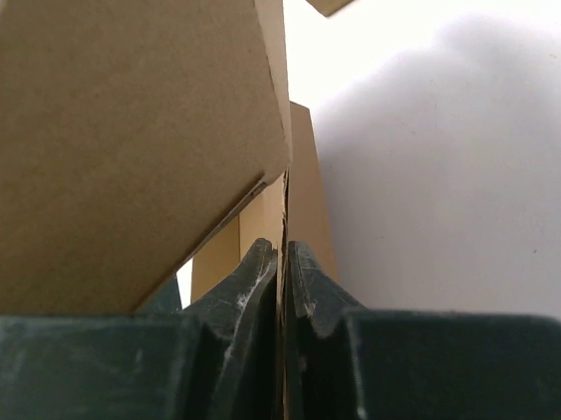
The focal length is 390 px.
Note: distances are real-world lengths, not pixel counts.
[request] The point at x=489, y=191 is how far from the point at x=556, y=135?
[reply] Roughly 0.054 m.
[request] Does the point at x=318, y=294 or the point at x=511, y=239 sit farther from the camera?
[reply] The point at x=511, y=239.
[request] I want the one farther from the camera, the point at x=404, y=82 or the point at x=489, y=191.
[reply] The point at x=404, y=82.
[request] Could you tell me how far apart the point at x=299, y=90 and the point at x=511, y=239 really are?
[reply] Roughly 0.320 m.
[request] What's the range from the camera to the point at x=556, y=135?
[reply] Roughly 0.251 m.
